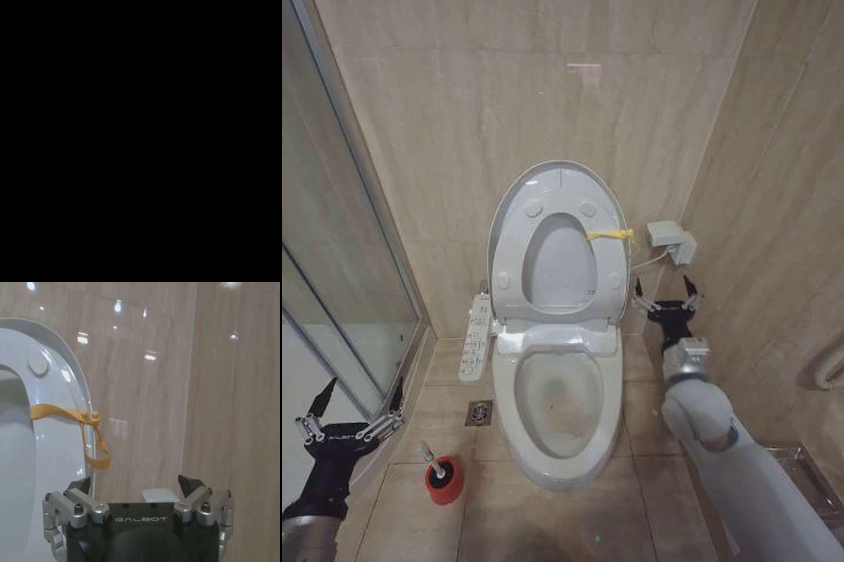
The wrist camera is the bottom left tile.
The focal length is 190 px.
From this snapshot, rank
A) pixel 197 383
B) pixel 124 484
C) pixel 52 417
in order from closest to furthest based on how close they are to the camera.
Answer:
pixel 52 417
pixel 124 484
pixel 197 383

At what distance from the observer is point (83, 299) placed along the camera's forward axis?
0.672 meters

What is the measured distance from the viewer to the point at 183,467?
0.663 m

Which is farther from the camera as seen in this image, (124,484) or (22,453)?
(124,484)

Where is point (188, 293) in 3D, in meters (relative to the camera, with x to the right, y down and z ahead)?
(0.191, -0.383, 0.756)

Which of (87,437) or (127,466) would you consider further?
(127,466)

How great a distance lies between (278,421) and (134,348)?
0.470 metres

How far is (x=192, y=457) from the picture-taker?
26.44 inches

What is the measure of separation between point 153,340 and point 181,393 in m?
0.182

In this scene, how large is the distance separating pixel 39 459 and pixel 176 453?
48.0cm

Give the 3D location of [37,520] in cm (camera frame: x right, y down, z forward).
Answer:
(-14.1, 10.1, 24.7)

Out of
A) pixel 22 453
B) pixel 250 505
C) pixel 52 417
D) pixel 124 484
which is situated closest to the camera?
pixel 52 417

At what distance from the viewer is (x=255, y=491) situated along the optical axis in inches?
15.55

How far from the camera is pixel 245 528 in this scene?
1.340ft

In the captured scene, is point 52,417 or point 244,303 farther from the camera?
point 244,303

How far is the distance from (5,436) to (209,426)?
1.779ft

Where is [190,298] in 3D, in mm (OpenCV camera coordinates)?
(197, -367, 755)

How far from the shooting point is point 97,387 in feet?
2.116

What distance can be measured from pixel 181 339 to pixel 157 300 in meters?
0.146

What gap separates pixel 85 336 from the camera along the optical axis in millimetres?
659

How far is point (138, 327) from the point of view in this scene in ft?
2.296

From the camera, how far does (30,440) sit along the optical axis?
354mm

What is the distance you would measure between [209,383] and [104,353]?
0.368m
